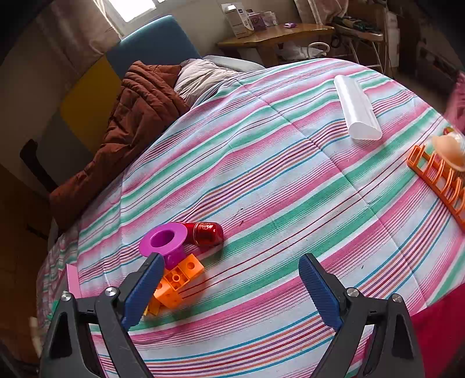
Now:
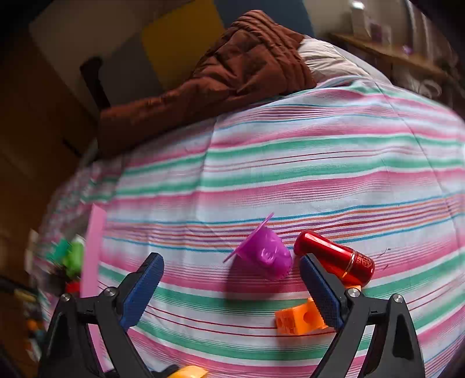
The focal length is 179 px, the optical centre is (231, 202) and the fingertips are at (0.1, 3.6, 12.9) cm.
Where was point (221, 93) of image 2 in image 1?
[120, 152]
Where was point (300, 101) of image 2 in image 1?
[171, 132]
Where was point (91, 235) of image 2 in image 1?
[72, 286]
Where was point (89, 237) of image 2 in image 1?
[71, 288]
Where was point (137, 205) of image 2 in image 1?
[92, 252]
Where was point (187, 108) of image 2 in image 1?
[102, 172]
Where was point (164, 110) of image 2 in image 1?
[89, 179]
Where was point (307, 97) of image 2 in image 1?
[176, 126]
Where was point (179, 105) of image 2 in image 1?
[97, 172]
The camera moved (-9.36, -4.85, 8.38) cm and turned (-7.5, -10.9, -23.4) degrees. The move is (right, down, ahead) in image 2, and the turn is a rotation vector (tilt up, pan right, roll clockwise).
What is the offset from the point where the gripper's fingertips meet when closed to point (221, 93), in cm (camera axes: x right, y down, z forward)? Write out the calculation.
In image 1: (120, 152)
Lens distortion: too large to triangulate
Depth ≈ 25.9 cm
Right of the camera ≈ -1.6 cm
Down from the camera ≈ -18.4 cm
Offset = (right, down, depth) - fingertips = (-1.6, -18.4, 25.9) - (0.1, 3.6, 12.9) = (-1.7, -22.0, 13.0) cm
Between the fingers? no
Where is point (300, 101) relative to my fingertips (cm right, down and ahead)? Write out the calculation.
In image 1: (171, 132)
Lens distortion: too large to triangulate
Depth ≈ 23.3 cm
Right of the camera ≈ 10.9 cm
Down from the camera ≈ -16.0 cm
Offset = (right, down, depth) - fingertips = (10.9, -16.0, 23.3) - (0.1, 3.6, 12.9) = (10.8, -19.6, 10.4) cm
Between the fingers? no
